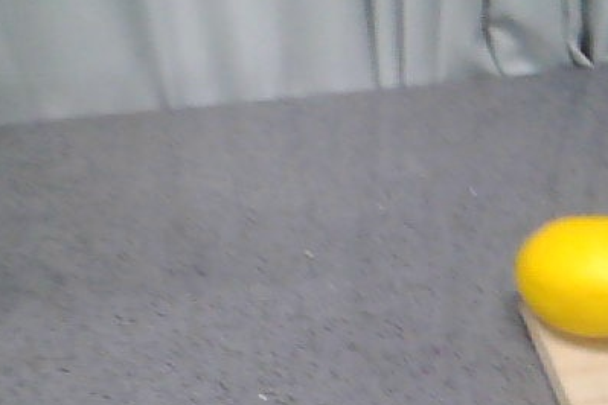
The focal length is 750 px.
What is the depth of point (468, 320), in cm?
46.7
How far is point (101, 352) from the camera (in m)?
0.462
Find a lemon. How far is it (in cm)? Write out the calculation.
Position in the image: (598, 277)
Edge pixels: (596, 215), (596, 337)
Apparent span = 337 - 215 = 122 px
Physical span: about 6.5 cm
Distance = focal length * physical span / apparent span = 750 * 6.5 / 122 = 40.0 cm
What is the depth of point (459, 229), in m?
0.539
